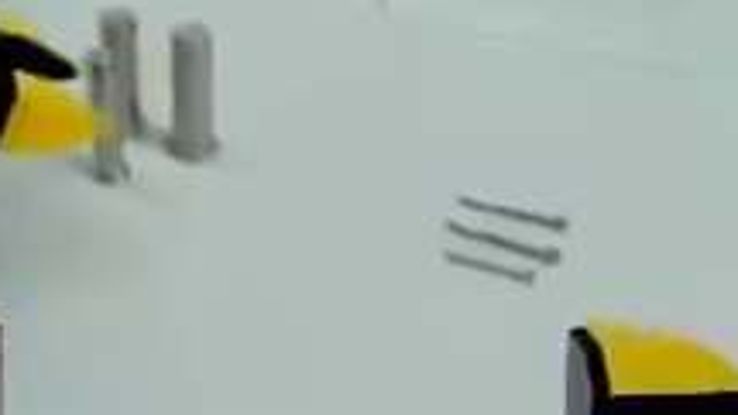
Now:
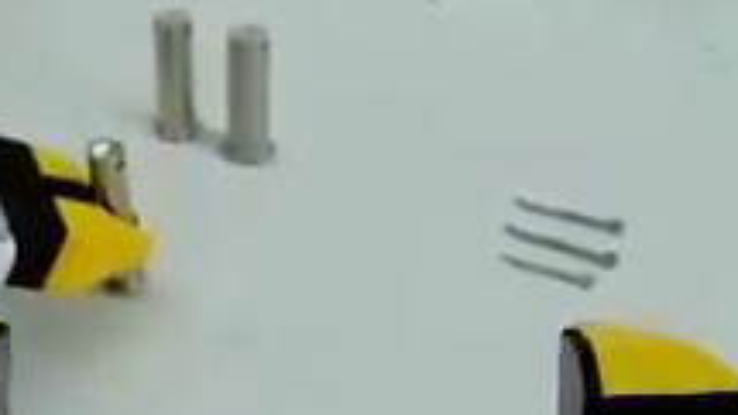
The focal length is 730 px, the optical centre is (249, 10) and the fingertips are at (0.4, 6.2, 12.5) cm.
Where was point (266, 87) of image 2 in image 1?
[209, 85]
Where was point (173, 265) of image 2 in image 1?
[119, 258]
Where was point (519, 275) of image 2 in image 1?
[462, 271]
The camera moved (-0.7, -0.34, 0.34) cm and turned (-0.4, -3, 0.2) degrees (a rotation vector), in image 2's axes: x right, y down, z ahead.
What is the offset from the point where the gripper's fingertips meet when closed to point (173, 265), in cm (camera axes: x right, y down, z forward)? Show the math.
Same point in image 1: (119, 258)
Lens distortion: too large to triangulate
Depth ≈ 27.9 cm
Right of the camera ≈ -3.0 cm
Down from the camera ≈ 10.3 cm
From the fingertips = (right, down, depth) - fingertips = (-3.0, 10.3, 27.9) - (0.4, 6.2, 12.5) = (-3.4, 4.1, 15.4) cm
If I closed now, would that point be between the fingertips? no
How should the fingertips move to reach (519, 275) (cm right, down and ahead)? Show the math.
Same point in image 1: (462, 271)
Lens distortion: too large to triangulate
Depth ≈ 26.8 cm
Right of the camera ≈ 11.0 cm
Down from the camera ≈ 10.8 cm
From the fingertips = (right, down, depth) - fingertips = (11.0, 10.8, 26.8) - (0.4, 6.2, 12.5) = (10.6, 4.6, 14.3) cm
If I closed now, would that point be between the fingertips? no
